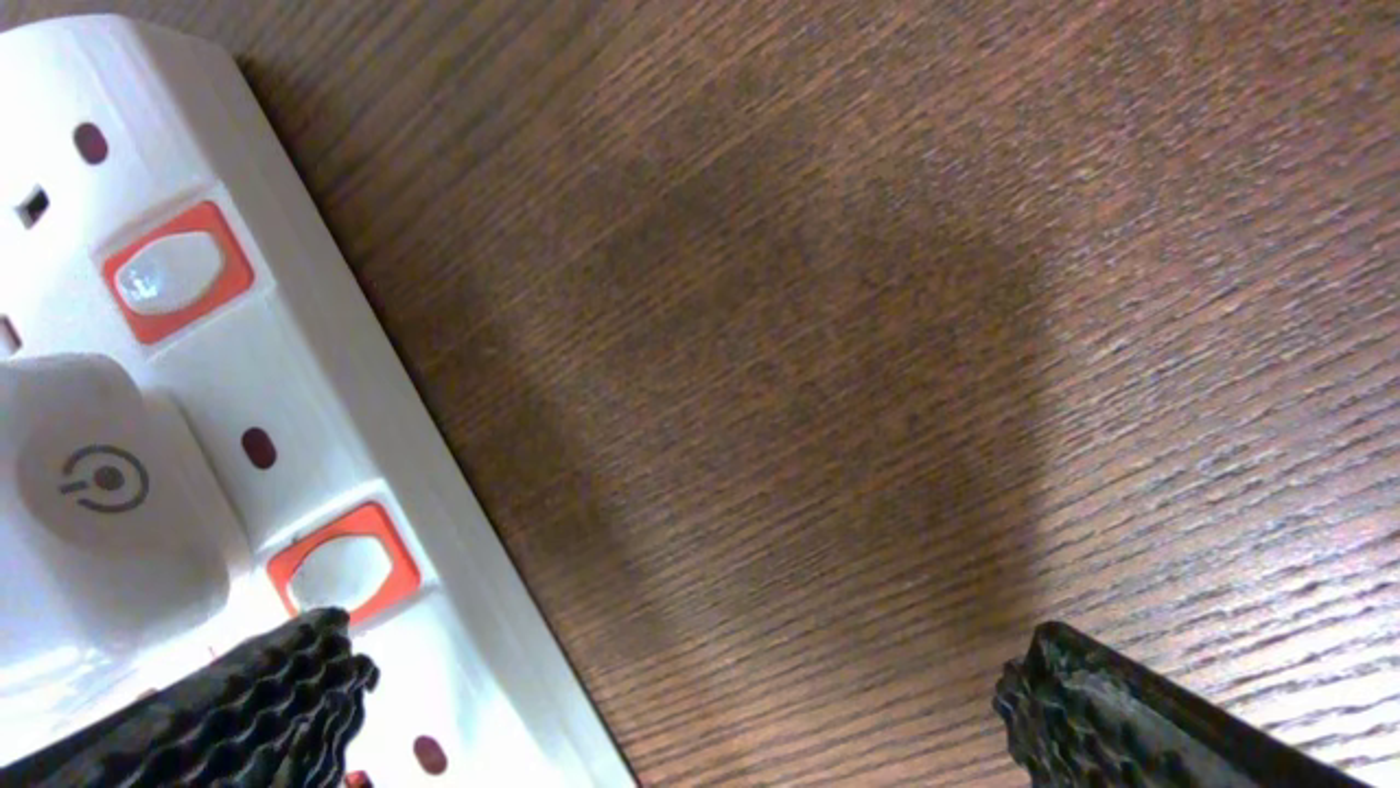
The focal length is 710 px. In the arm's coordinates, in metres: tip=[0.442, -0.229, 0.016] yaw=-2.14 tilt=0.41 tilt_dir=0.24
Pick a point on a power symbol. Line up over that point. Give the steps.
Power symbol: pixel (99, 493)
Going straight down, the gripper lands at: (737, 583)
Error right in the image ≈ -0.073 m
Error up in the image ≈ 0.022 m
Image right, in the arm's axes = (cos(yaw), sin(yaw)) = (cos(-2.14), sin(-2.14)) = (-0.539, -0.842)
Image up, in the arm's axes = (-sin(yaw), cos(yaw)) = (0.842, -0.539)
Move = error right · image right + error up · image up = -0.073 · (-0.539, -0.842) + 0.022 · (0.842, -0.539) = (0.058, 0.050) m
New position = tip + move = (0.442, -0.229) + (0.058, 0.050) = (0.500, -0.179) m
Length of the move = √(0.058² + 0.050²) = 0.077 m
Lined up to begin with (within 0.02 m)? 0.077 ≥ 0.02, so no
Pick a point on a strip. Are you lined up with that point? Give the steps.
Strip: pixel (473, 581)
Going straight down, the gripper lands at: (737, 583)
Error right in the image ≈ -0.042 m
Error up in the image ≈ 0.001 m
Image right, in the arm's axes = (cos(yaw), sin(yaw)) = (cos(-2.14), sin(-2.14)) = (-0.539, -0.842)
Image up, in the arm's axes = (-sin(yaw), cos(yaw)) = (0.842, -0.539)
Move = error right · image right + error up · image up = -0.042 · (-0.539, -0.842) + 0.001 · (0.842, -0.539) = (0.023, 0.035) m
New position = tip + move = (0.442, -0.229) + (0.023, 0.035) = (0.465, -0.194) m
Length of the move = √(0.023² + 0.035²) = 0.042 m
Lined up (within 0.02 m)? 0.042 ≥ 0.02, so no
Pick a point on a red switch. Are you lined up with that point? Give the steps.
Red switch: pixel (346, 563)
Going straight down, the gripper lands at: (737, 583)
Error right in the image ≈ -0.057 m
Error up in the image ≈ 0.006 m
Image right, in the arm's axes = (cos(yaw), sin(yaw)) = (cos(-2.14), sin(-2.14)) = (-0.539, -0.842)
Image up, in the arm's axes = (-sin(yaw), cos(yaw)) = (0.842, -0.539)
Move = error right · image right + error up · image up = -0.057 · (-0.539, -0.842) + 0.006 · (0.842, -0.539) = (0.036, 0.045) m
New position = tip + move = (0.442, -0.229) + (0.036, 0.045) = (0.478, -0.184) m
Length of the move = √(0.036² + 0.045²) = 0.058 m
Lined up (within 0.02 m)? 0.058 ≥ 0.02, so no
